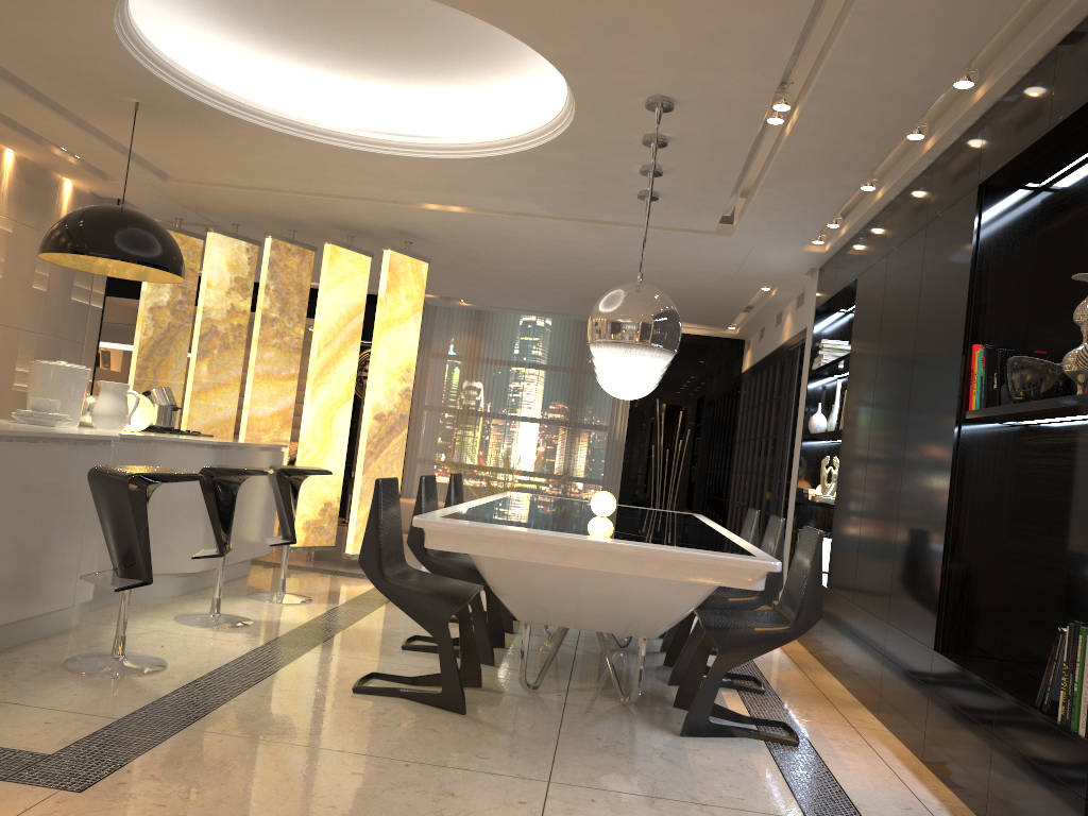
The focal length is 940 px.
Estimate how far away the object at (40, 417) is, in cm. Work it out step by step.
Opposite edges: (10, 414), (70, 420)
Actual size ~ 29.1 cm
Apparent size = sqrt((70 - 10)**2 + (420 - 414)**2) = 60 px
Distance = focal length * actual size / apparent size = 940 * 29.1 / 60 = 455.9 cm
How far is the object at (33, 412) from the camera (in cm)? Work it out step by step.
Opposite edges: (12, 412), (66, 415)
Actual size ~ 26.3 cm
Apparent size = sqrt((66 - 12)**2 + (415 - 412)**2) = 54 px
Distance = focal length * actual size / apparent size = 940 * 26.3 / 54 = 457.8 cm
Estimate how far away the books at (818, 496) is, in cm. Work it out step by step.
Opposite edges: (802, 493), (835, 493)
Actual size ~ 23.8 cm
Apparent size = 835 - 802 = 33 px
Distance = focal length * actual size / apparent size = 940 * 23.8 / 33 = 677.9 cm
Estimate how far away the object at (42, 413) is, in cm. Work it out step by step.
Opposite edges: (13, 412), (68, 416)
Actual size ~ 26.7 cm
Apparent size = sqrt((68 - 13)**2 + (416 - 412)**2) = 55 px
Distance = focal length * actual size / apparent size = 940 * 26.7 / 55 = 456.3 cm
